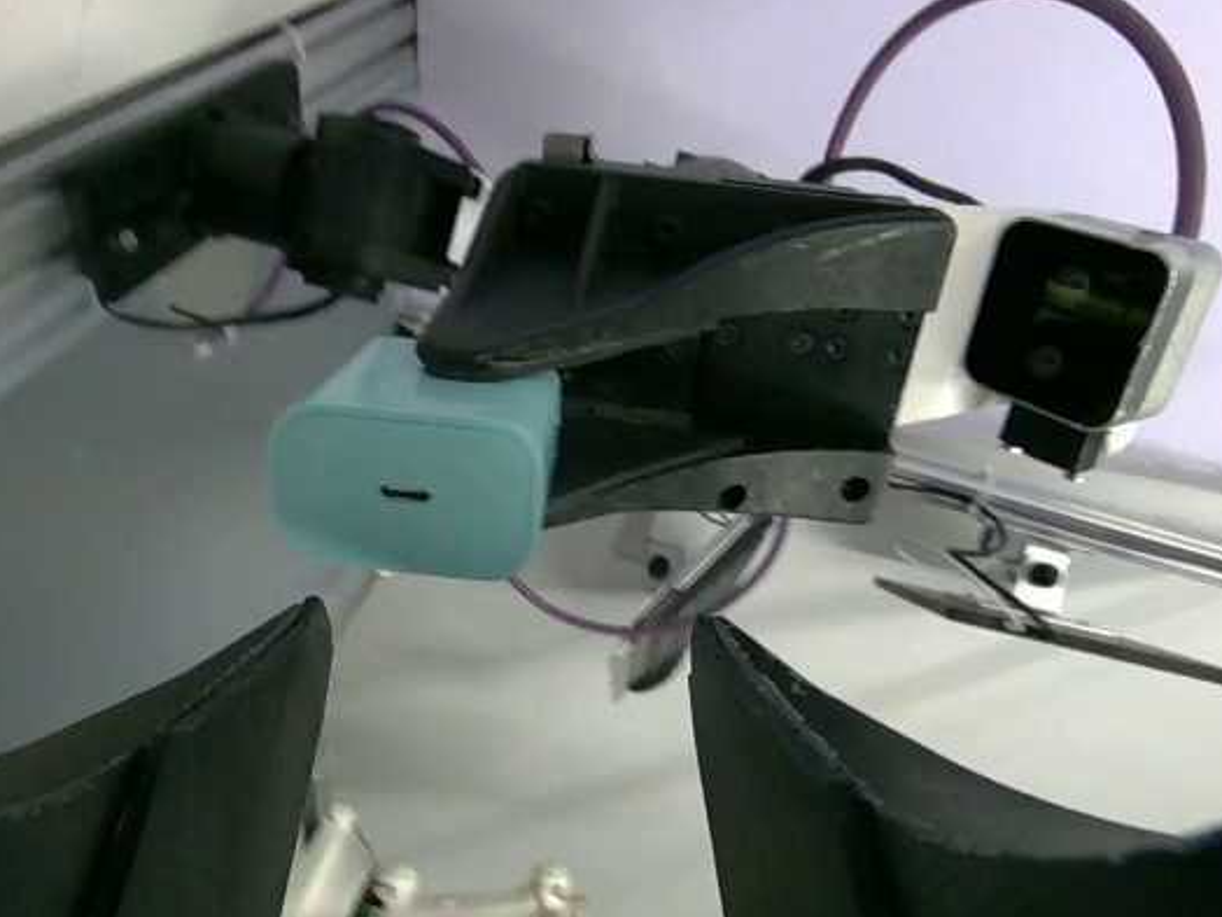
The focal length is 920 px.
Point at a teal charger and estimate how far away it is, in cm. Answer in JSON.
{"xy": [404, 467], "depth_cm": 14.2}
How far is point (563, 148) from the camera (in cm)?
21.4
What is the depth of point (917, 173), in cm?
65.3
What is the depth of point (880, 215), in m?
0.193
